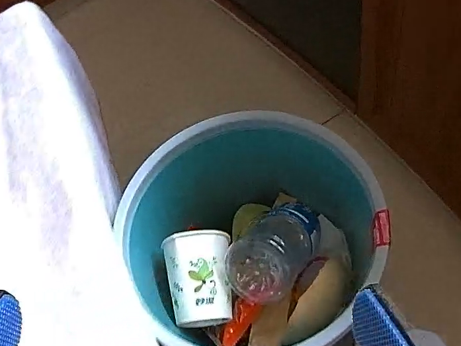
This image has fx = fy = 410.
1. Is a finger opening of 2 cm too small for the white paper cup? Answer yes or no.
yes
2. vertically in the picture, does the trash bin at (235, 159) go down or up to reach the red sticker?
down
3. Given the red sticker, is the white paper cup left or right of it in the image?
left
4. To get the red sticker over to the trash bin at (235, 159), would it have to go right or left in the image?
left
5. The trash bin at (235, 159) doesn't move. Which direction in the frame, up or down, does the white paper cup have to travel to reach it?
up
